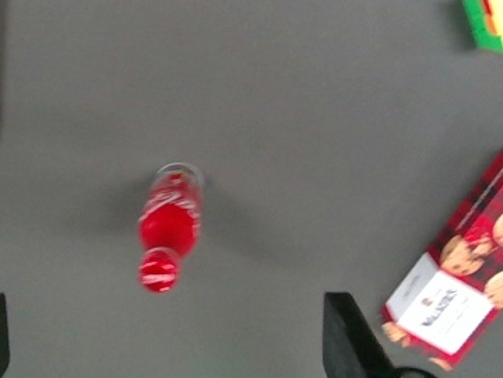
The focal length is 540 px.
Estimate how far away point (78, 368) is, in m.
0.640
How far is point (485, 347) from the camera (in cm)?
61.5
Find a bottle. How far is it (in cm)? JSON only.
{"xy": [169, 219], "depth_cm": 45.7}
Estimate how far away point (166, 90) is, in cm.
55.5
